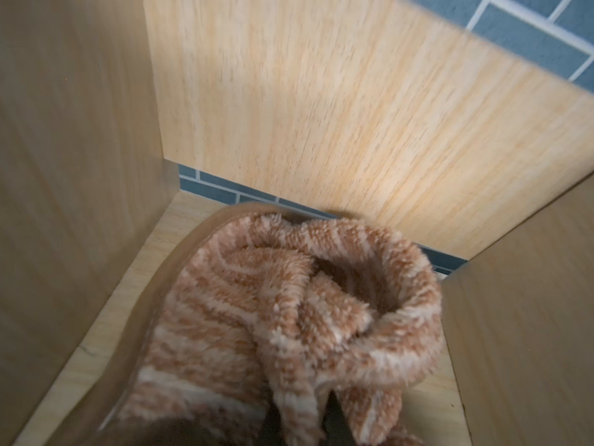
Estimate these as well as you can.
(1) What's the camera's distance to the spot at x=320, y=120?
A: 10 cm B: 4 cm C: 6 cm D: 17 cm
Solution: A
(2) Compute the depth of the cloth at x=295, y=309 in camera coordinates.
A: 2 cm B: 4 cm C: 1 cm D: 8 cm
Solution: D
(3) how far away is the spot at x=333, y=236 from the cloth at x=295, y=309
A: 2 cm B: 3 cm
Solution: B
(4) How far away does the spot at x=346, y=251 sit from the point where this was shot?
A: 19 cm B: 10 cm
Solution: B
